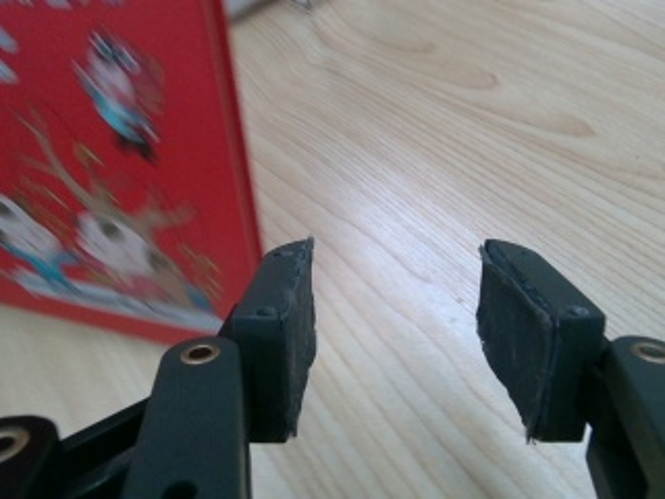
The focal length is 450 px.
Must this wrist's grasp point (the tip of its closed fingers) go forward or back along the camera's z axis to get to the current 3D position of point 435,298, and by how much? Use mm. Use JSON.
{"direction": "forward", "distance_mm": 54}

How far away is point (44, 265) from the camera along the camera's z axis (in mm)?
187

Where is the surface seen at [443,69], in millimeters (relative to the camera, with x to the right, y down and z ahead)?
(55, -89, 220)

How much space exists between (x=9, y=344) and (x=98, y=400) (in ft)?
0.198

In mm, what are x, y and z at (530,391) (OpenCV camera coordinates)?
(34, 24, 74)

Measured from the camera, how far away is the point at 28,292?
0.203 metres

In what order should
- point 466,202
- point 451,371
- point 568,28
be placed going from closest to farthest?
point 451,371 → point 466,202 → point 568,28

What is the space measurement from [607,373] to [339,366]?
109 millimetres

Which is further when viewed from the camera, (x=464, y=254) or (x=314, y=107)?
(x=314, y=107)

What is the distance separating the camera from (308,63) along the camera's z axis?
0.815 ft

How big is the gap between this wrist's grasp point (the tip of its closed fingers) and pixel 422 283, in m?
0.062

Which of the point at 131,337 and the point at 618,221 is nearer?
the point at 618,221

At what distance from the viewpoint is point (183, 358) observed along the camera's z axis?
6.7 centimetres

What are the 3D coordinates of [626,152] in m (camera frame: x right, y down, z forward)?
(0.118, -0.039, 0.172)

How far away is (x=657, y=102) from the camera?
0.589 ft

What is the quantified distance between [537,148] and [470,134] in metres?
0.029

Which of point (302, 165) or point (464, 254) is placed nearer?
point (464, 254)

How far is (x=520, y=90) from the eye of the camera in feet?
0.660

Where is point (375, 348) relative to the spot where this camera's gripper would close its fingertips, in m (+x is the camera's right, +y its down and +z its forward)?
(0.000, 0.029, 0.052)

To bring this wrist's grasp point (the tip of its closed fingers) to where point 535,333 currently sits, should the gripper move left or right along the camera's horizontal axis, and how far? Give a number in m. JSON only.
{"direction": "right", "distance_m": 0.017}

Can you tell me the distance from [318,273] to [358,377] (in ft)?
0.150

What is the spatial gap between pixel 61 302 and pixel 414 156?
16.5 cm

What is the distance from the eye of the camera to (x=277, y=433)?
0.073 metres

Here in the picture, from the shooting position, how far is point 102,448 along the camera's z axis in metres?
0.063

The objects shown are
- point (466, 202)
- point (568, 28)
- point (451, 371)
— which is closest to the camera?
point (451, 371)

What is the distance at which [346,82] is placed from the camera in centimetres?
23.4

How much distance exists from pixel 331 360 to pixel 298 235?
0.188 ft
